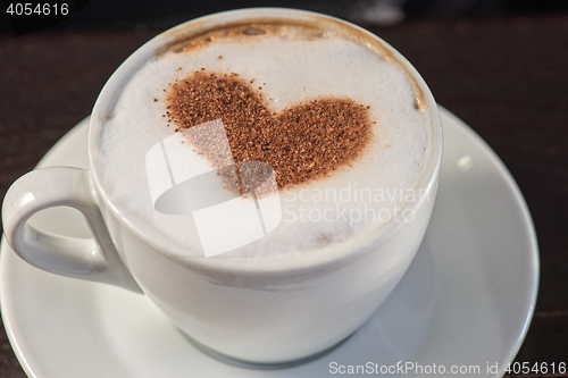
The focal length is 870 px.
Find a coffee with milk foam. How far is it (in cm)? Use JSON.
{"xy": [277, 90], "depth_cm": 25.2}
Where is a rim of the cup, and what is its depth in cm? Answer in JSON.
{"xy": [268, 260], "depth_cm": 20.7}
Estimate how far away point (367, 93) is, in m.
0.25
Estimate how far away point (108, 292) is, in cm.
26.4
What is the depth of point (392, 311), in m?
0.26
